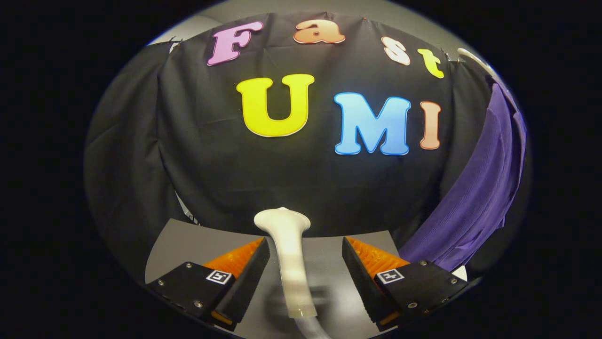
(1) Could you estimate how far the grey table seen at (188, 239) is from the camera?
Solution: Close to 9.6 inches.
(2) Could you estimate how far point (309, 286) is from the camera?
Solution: Close to 7.5 inches.
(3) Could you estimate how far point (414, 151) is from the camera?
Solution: Close to 23.6 inches.
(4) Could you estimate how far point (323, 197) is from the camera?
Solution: Close to 28.5 inches.
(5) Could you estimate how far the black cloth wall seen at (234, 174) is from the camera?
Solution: Close to 24.8 inches.
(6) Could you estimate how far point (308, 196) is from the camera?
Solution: Close to 28.3 inches.
